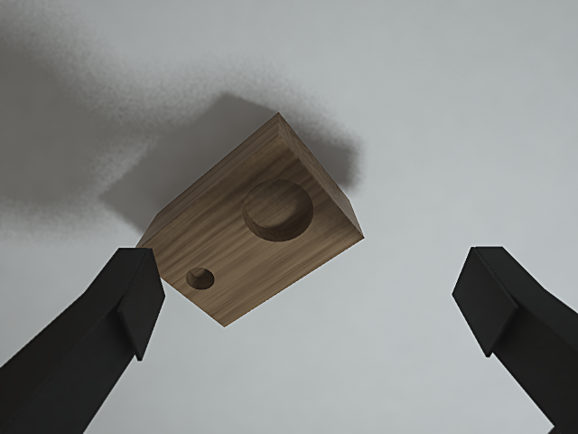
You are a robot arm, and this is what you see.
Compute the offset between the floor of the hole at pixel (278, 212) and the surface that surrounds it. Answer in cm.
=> 0.9 centimeters
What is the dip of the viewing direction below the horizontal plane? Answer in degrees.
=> 61 deg
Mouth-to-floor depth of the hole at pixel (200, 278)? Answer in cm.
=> 0.7 centimeters
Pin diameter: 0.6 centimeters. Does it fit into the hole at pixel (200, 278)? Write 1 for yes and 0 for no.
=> 1
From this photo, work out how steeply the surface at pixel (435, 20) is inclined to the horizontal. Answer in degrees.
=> 0 deg
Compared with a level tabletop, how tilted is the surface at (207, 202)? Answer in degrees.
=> 0 deg
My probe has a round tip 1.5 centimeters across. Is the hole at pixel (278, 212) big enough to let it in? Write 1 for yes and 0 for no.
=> 1
